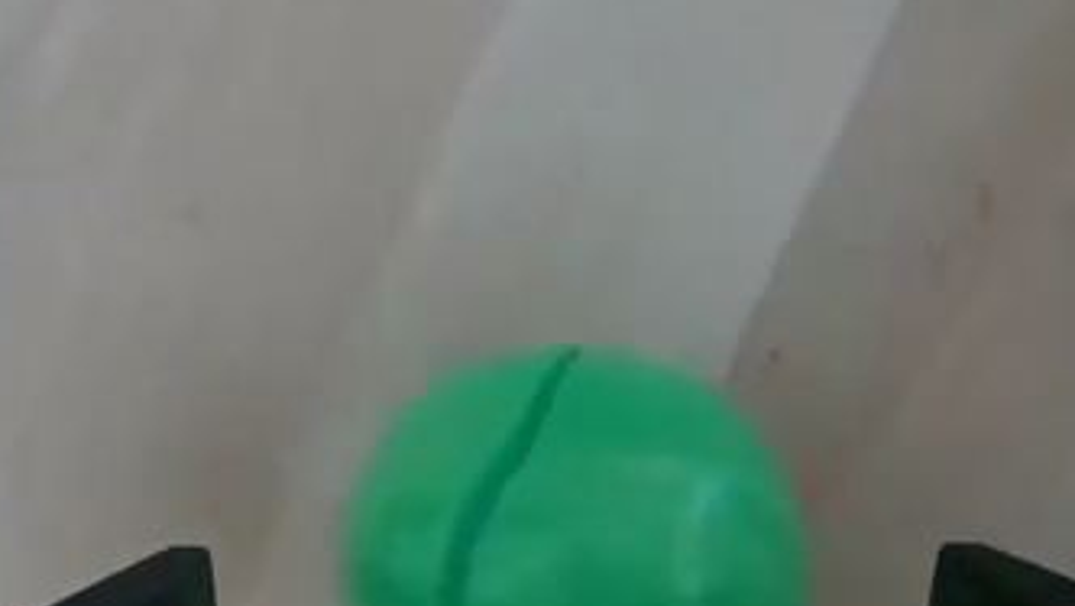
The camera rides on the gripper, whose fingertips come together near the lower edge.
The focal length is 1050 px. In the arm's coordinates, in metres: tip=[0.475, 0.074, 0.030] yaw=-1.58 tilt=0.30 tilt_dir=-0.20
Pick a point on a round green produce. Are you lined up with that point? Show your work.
Round green produce: at (571, 581)
Spot straight below the gripper: (584, 601)
Error right in the picture ≈ -0.003 m
Error up in the picture ≈ 0.005 m
Picture right, in the arm's axes = (cos(yaw), sin(yaw)) = (cos(-1.58), sin(-1.58)) = (-0.009, -1.000)
Picture up, in the arm's axes = (-sin(yaw), cos(yaw)) = (1.000, -0.009)
Move = error right · picture right + error up · picture up = -0.003 · (-0.009, -1.000) + 0.005 · (1.000, -0.009) = (0.005, 0.003) m
Target = tip + move = (0.475, 0.074) + (0.005, 0.003) = (0.480, 0.077) m
Distance to move = √(0.005² + 0.003²) = 0.006 m
Lined up (within 0.02 m)? 0.006 < 0.02, so yes
